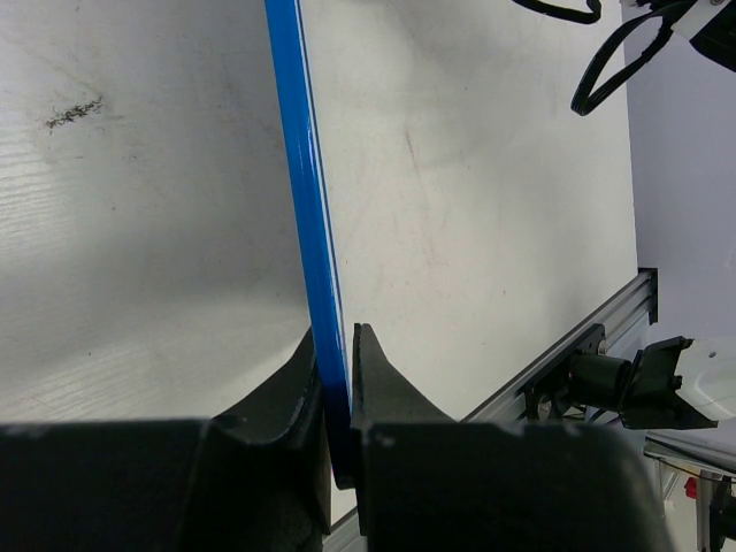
camera range to the surface at (x=154, y=133) ... 9.0 inches
farther item, the surface at (x=64, y=150) vs the whiteboard at pixel (x=460, y=207) ... the whiteboard at pixel (x=460, y=207)
the surface at (x=623, y=250) z-depth ... 26.0 inches
line length the surface at (x=154, y=133) to the whiteboard at pixel (x=460, y=207) ... 10.0 inches
the surface at (x=398, y=59) depth ... 13.4 inches
